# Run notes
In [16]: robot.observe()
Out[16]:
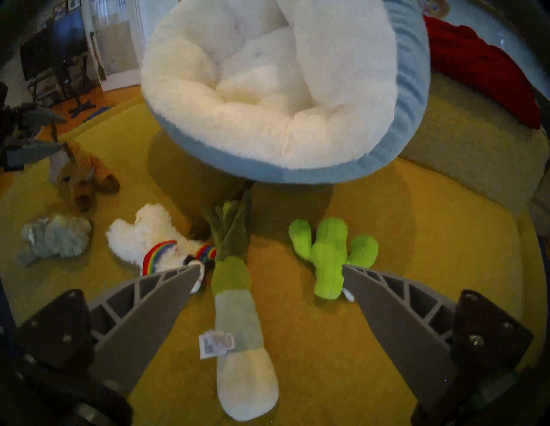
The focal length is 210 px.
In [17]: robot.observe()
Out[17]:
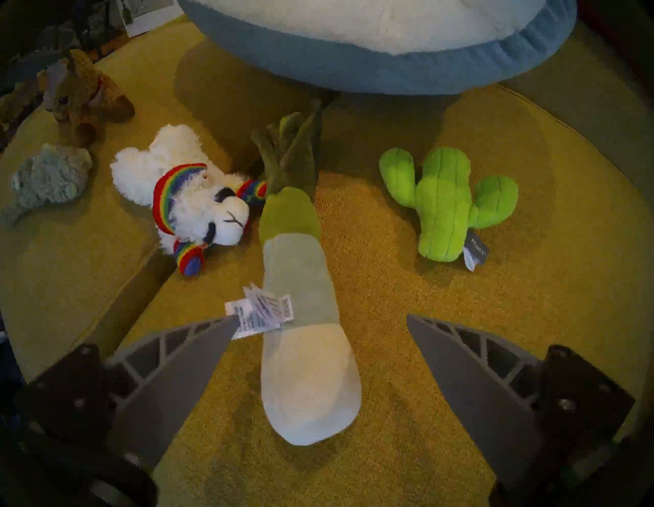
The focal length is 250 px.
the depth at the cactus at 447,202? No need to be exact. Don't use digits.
seven inches
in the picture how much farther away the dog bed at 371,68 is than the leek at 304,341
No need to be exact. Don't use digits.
two inches
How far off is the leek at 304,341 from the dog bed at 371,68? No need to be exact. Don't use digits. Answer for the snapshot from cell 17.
eight inches
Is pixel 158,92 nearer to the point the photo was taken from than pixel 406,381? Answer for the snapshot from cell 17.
no
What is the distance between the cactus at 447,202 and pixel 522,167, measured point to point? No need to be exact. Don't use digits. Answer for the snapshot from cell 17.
six inches
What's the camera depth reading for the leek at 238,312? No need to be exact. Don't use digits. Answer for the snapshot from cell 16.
seven inches
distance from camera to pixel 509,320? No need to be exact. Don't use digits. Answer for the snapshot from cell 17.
seven inches
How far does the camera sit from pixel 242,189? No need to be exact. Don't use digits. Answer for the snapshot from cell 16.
fifteen inches
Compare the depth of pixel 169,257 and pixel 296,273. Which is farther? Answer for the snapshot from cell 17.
pixel 169,257
